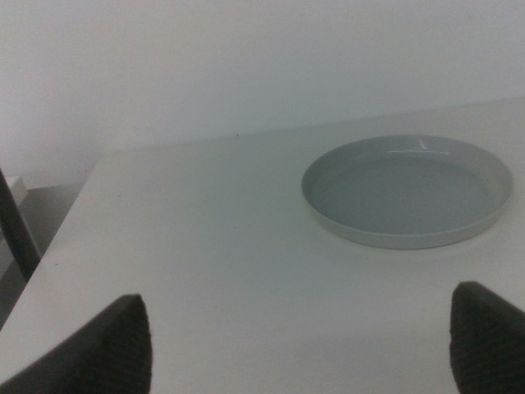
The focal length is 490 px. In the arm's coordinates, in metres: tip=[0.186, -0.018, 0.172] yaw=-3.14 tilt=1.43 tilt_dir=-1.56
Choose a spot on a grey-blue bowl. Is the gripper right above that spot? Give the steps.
Grey-blue bowl: at (407, 190)
Spot straight below the gripper: below the image
Gap right in the image ~ 0.101 m
Gap up in the image ~ 0.329 m
Image right, in the arm's axes = (cos(yaw), sin(yaw)) = (cos(-3.14), sin(-3.14)) = (-1.000, -0.002)
Image up, in the arm's axes = (-sin(yaw), cos(yaw)) = (0.002, -1.000)
Move = gap right * image right + gap up * image up = 0.101 * (-1.000, -0.002) + 0.329 * (0.002, -1.000) = (-0.100, -0.329) m
Goal = tip + move = (0.186, -0.018) + (-0.100, -0.329) = (0.086, -0.347) m
Length of the move = sqrt((-0.100)**2 + (-0.329)**2) = 0.344 m
Lined up (within 0.02 m)? 0.344 >= 0.02, so no
